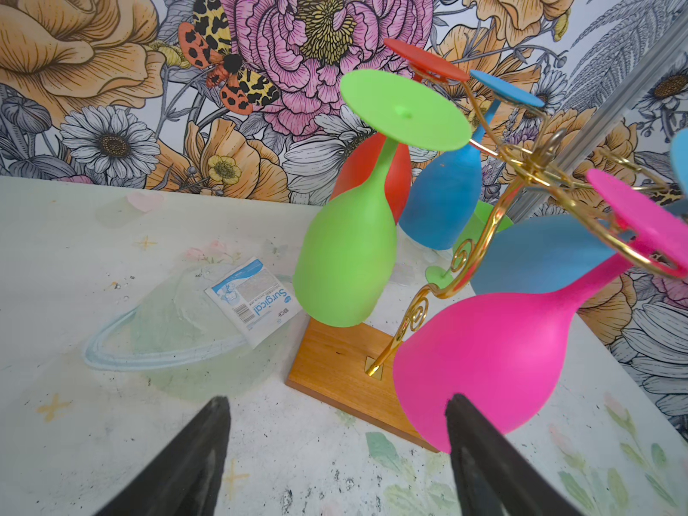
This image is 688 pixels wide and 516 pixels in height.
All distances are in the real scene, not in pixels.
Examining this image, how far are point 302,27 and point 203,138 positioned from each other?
0.24 m

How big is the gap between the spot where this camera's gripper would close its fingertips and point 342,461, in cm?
29.9

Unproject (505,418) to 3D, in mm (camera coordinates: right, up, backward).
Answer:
(96, -88, -175)

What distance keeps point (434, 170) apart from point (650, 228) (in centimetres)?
22.0

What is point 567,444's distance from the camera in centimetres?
46.2

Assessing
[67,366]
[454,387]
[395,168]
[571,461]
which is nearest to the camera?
[454,387]

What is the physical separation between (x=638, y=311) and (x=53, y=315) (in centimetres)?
107.2

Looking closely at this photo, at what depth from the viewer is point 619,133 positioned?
2.311 feet

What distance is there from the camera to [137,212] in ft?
1.55

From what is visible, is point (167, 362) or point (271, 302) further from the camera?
point (271, 302)

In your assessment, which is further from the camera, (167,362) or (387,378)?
(387,378)

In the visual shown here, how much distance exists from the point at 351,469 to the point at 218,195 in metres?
0.50

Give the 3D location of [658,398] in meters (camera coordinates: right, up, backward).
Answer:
(0.686, -0.286, -0.649)

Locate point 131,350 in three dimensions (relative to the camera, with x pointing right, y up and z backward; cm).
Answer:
(-24.9, -10.2, -34.1)

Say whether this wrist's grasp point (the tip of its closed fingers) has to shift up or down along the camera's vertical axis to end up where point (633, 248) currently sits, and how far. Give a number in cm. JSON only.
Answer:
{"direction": "up", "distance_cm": 5.2}

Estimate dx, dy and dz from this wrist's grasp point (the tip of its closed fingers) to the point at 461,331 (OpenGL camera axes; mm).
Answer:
(73, 6, -84)

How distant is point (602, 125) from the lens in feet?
2.37

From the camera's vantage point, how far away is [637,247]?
12.2cm

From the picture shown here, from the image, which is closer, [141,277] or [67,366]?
[67,366]

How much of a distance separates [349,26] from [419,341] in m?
0.46

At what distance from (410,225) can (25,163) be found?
0.60 m

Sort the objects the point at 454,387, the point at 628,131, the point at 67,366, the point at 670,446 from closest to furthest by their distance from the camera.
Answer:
the point at 454,387 → the point at 67,366 → the point at 670,446 → the point at 628,131

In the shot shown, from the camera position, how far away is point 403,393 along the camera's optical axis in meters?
0.21

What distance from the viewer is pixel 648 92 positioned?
0.66m

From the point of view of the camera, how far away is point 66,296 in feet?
1.16

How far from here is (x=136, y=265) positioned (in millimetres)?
412

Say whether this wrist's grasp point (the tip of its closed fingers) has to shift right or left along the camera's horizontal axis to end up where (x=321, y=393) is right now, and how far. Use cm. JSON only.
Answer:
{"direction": "left", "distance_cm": 2.8}
